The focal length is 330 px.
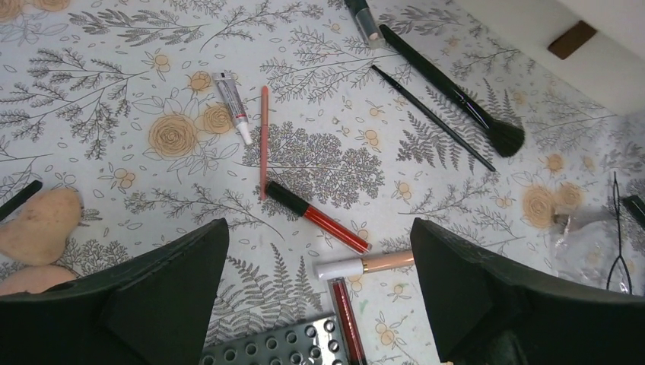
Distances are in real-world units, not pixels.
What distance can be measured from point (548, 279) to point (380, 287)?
22.3cm

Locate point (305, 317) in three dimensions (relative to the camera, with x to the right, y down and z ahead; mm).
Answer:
(-16, 110, 274)

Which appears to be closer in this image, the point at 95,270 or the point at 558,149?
the point at 95,270

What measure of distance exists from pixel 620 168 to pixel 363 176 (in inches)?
12.23

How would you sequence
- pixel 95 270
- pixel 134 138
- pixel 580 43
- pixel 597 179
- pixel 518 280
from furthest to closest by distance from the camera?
1. pixel 597 179
2. pixel 580 43
3. pixel 134 138
4. pixel 95 270
5. pixel 518 280

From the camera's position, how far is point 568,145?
363mm

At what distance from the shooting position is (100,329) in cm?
6.5

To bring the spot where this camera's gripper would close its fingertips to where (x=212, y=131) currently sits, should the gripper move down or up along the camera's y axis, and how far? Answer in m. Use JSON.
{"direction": "up", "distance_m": 0.067}

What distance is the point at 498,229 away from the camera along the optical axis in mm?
326

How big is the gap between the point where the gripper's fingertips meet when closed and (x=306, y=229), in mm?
141

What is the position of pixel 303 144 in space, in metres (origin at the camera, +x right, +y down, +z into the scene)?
(-0.019, -0.038, 0.302)

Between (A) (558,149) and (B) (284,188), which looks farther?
(A) (558,149)

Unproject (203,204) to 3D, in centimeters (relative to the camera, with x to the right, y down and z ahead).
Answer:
(-10.2, 1.5, 27.5)

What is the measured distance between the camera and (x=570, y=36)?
0.331 m

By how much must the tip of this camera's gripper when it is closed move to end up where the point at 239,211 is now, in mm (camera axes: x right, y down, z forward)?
(-70, 3, 130)

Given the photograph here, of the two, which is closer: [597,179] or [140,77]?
[140,77]

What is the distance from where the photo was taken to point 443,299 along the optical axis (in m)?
0.110

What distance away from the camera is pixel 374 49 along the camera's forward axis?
0.336 meters

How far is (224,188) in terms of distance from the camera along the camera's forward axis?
11.04 inches

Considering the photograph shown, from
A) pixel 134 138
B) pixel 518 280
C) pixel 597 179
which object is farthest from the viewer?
pixel 597 179

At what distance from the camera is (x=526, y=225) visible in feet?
1.092

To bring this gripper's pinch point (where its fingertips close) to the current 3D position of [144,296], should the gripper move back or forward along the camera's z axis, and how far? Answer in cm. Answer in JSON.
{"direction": "back", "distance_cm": 6.9}

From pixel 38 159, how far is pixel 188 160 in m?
0.113

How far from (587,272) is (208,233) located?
0.390 m

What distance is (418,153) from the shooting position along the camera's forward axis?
12.75 inches

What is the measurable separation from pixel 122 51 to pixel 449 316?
325mm

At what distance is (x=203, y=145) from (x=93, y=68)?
11.4 cm
